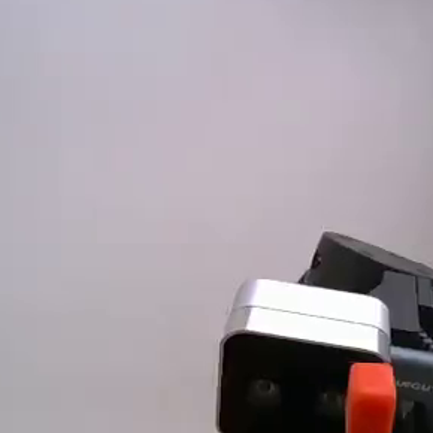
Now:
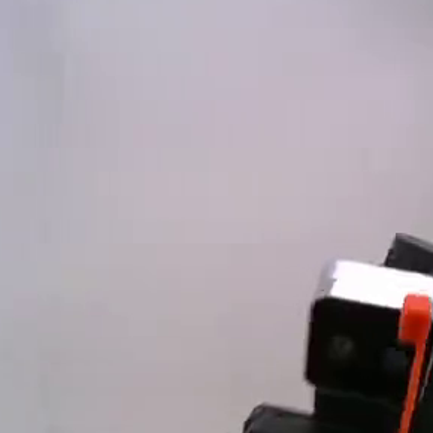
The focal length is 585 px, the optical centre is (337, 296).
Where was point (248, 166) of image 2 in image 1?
[180, 157]
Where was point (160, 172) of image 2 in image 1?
[85, 164]
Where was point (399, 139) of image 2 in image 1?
[338, 129]
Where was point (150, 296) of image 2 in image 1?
[78, 296]
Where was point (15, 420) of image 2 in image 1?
out of view
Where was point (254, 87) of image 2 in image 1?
[185, 74]
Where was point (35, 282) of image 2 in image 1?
out of view
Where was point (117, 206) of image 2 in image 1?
[39, 201]
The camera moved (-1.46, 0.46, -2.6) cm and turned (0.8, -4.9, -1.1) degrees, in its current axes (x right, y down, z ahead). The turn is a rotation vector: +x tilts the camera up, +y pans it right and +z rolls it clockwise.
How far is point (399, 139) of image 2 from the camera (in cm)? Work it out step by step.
Same point in image 1: (338, 129)
Lens distortion: small
Corrected for the turn = (338, 129) rotated by (-0.8, 4.9, 1.1) degrees = (391, 138)
Disparity in x = 391 - 399 = -8 px, too small to triangulate
Depth by eye ≈ 86.5 cm
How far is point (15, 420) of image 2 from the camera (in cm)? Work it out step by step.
Same point in image 1: out of view, so can't triangulate
Depth by eye ≈ 88.2 cm
